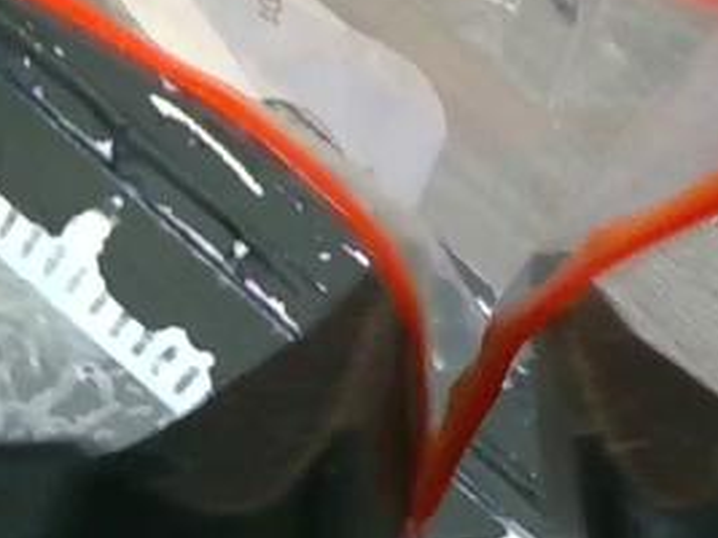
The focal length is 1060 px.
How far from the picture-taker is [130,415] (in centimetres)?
43.0

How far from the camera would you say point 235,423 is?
0.09m

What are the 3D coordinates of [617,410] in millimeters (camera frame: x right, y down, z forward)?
(21, 12, 87)

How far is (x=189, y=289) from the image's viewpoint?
392 millimetres

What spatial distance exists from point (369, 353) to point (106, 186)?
30.0 centimetres

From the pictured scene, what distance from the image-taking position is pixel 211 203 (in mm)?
374

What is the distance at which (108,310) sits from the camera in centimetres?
41.1

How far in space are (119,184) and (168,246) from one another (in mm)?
28

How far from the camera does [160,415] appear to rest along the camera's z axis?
1.395ft

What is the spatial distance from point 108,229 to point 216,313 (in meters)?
0.05

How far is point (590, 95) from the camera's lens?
11.73 inches

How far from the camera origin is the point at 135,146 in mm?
375

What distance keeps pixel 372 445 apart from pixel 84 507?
47mm

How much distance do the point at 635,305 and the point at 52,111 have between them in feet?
0.70

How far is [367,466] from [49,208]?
0.35m

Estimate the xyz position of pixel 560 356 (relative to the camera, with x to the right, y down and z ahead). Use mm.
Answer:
(19, 8, 101)

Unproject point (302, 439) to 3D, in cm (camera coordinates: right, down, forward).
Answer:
(-0.4, 1.3, 8.3)

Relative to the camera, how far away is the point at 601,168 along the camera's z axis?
1.014ft
